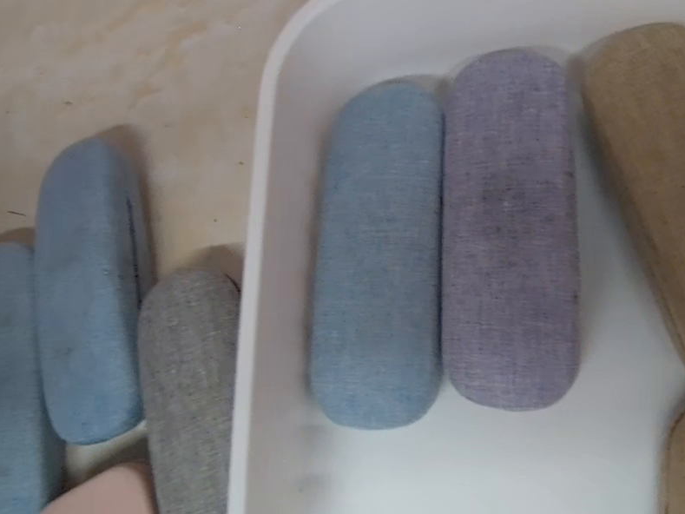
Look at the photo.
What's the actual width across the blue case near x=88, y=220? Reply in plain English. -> Edge to edge, the blue case near x=88, y=220 spans 6.1 centimeters.
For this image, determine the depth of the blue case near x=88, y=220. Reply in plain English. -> From the lens, the blue case near x=88, y=220 is about 32.7 centimeters away.
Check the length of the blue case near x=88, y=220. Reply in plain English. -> In the real world, the longest dimension of the blue case near x=88, y=220 is about 16.3 centimeters.
